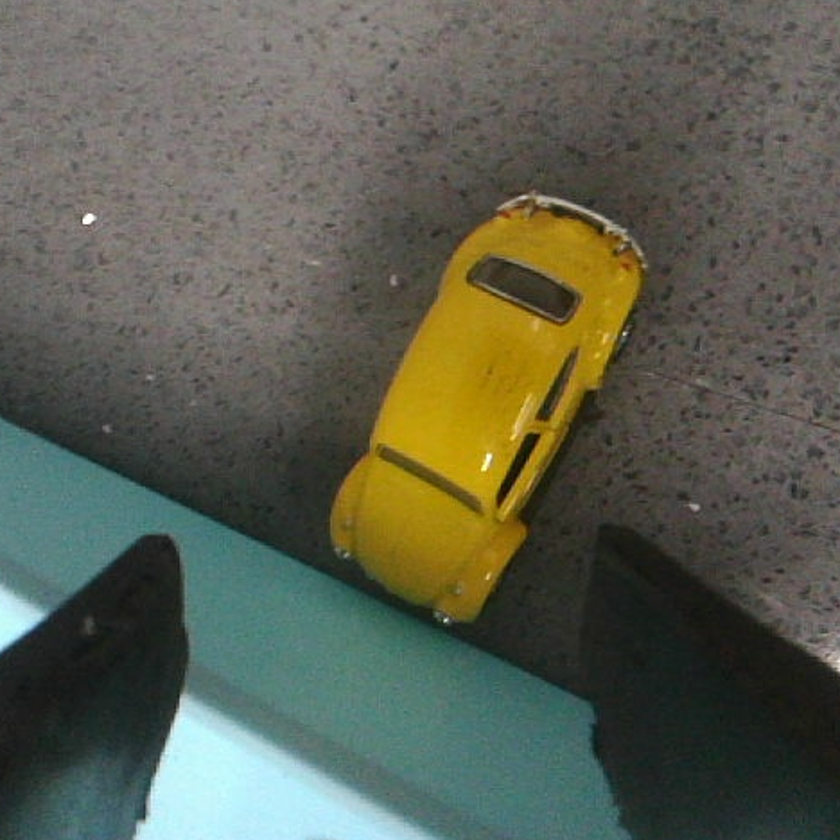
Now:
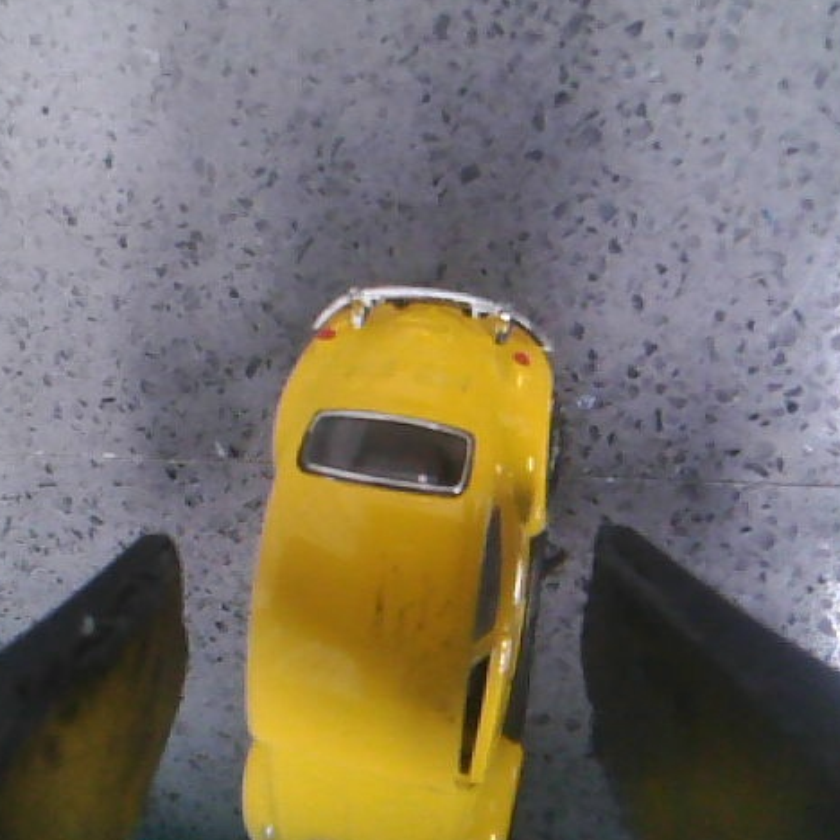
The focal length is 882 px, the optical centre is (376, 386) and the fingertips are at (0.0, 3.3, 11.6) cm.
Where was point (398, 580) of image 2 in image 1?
[507, 359]
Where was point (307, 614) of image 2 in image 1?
[442, 364]
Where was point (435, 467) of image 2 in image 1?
[551, 304]
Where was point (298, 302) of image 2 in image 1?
[486, 197]
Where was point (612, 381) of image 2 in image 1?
[677, 309]
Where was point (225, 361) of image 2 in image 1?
[420, 222]
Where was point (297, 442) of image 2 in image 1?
[469, 266]
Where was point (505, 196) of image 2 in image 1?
[651, 167]
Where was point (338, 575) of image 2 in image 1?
[470, 345]
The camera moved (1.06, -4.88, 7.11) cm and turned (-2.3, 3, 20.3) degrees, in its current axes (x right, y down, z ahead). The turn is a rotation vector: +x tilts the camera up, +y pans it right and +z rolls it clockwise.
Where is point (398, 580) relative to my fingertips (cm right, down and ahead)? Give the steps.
Same point in image 1: (507, 359)
Lens distortion: small
Corrected for the turn = (507, 359) rotated by (2.3, -3, -20.3) degrees = (438, 289)
Shift in y = 289 − 580 = -291 px
Pixels from centre = 289 − 386 = -97 px
Depth = (focal length × move down − pixels from centre × move ahead) ÷ shift = (882 × (-4.88) − (-97) × 7.11) ÷ (-291) = (-4304.16 − (-689.67)) ÷ (-291) = -3614.49 ÷ (-291) = 12.4 cm
Right of the camera = (x − centre x) × depth ÷ focal length = (398 − 376) × 12.4 ÷ 882 = 0.3 cm
Down from the camera = (y − centre y) × depth ÷ focal length = (580 − 386) × 12.4 ÷ 882 = 2.7 cm
From the fingertips = (right, down, depth) − fingertips = (0.3, 2.7, 12.4) − (0.0, 3.3, 11.6) = (0.3, -0.6, 0.8) cm
Is that point where the fingertips would close? maybe
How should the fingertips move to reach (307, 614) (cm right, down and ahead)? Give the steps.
Same point in image 1: (442, 364)
Lens distortion: small
Corrected for the turn = (442, 364) rotated by (2.3, -3, -20.3) degrees = (379, 316)
Shift in y = 316 − 614 = -298 px
Pixels from centre = 316 − 386 = -70 px
Depth = (focal length × move down − pixels from centre × move ahead) ÷ shift = (882 × (-4.88) − (-70) × 7.11) ÷ (-298) = (-4304.16 − (-497.7)) ÷ (-298) = -3806.46 ÷ (-298) = 12.8 cm
Right of the camera = (x − centre x) × depth ÷ focal length = (307 − 376) × 12.8 ÷ 882 = -1.0 cm
Down from the camera = (y − centre y) × depth ÷ focal length = (614 − 386) × 12.8 ÷ 882 = 3.3 cm
From the fingertips = (right, down, depth) − fingertips = (-1.0, 3.3, 12.8) − (0.0, 3.3, 11.6) = (-1.0, 0.0, 1.2) cm
Is that point where the fingertips would close? maybe
